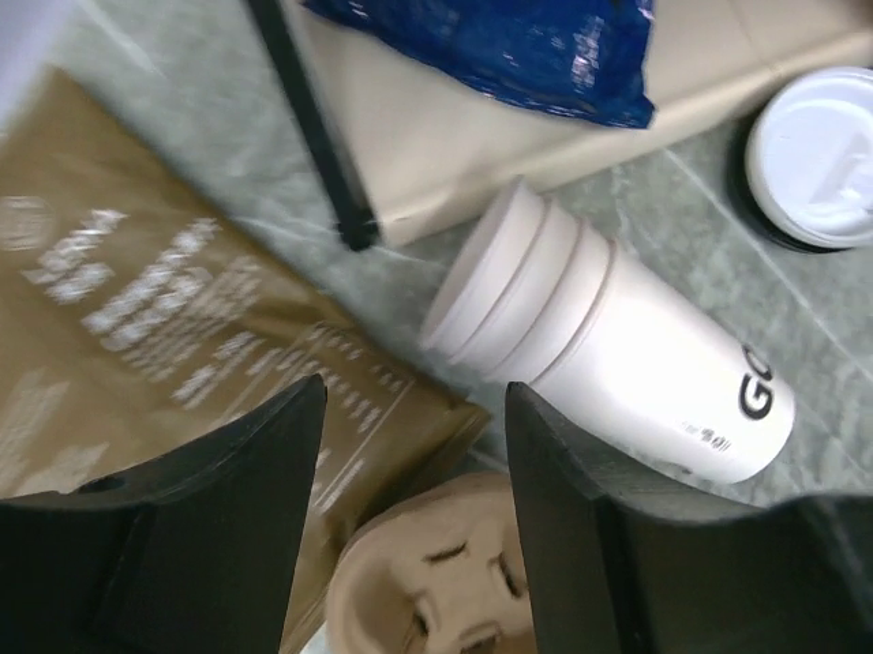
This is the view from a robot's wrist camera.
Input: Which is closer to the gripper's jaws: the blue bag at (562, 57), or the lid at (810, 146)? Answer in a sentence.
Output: When the blue bag at (562, 57) and the lid at (810, 146) are compared by distance to the fingertips, the closer is the blue bag.
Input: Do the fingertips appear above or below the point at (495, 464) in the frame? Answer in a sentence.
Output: In the frame, the fingertips are above the point at (495, 464).
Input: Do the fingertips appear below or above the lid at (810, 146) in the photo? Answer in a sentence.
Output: The fingertips appear below the lid at (810, 146) in the photo.
